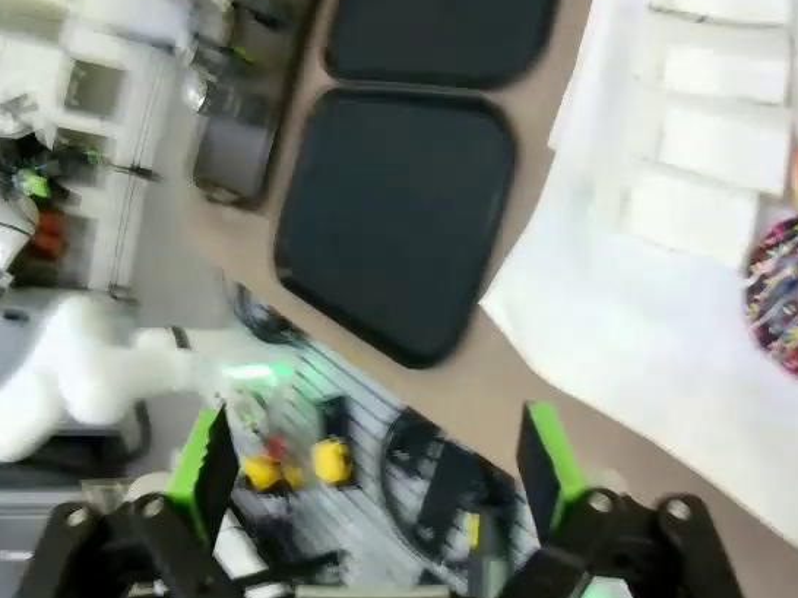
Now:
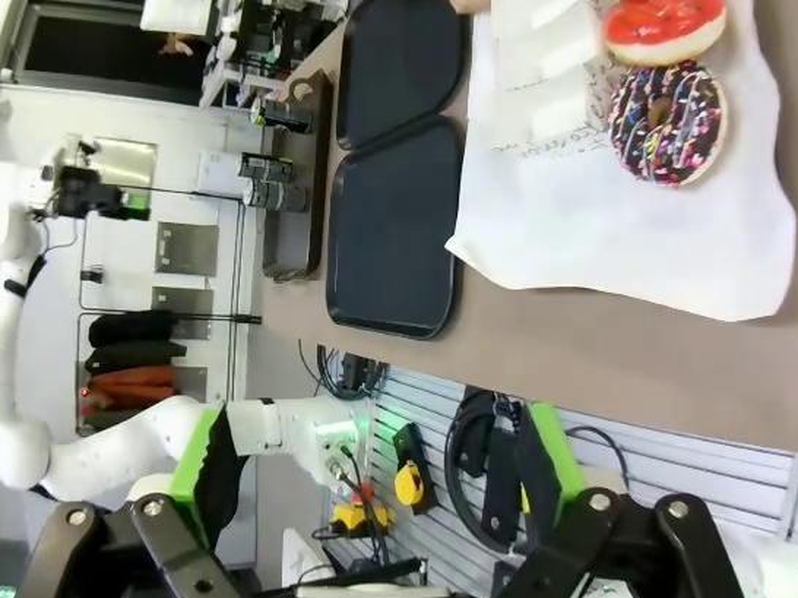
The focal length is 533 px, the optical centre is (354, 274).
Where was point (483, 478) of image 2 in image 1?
[418, 483]
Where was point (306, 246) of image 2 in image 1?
[253, 170]
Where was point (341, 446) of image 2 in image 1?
[253, 392]
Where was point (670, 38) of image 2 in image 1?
out of view
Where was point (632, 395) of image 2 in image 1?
hidden
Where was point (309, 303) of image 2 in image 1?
[245, 238]
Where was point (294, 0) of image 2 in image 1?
out of view
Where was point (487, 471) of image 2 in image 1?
[425, 479]
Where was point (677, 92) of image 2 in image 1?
out of view
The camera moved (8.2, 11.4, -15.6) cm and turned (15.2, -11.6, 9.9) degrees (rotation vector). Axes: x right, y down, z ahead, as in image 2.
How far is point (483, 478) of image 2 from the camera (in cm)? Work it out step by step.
In image 1: (418, 483)
Lens distortion: too large to triangulate
Estimated depth ~ 68.9 cm
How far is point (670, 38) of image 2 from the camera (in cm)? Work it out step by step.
In image 1: out of view, so can't triangulate
Estimated depth ~ 25.6 cm
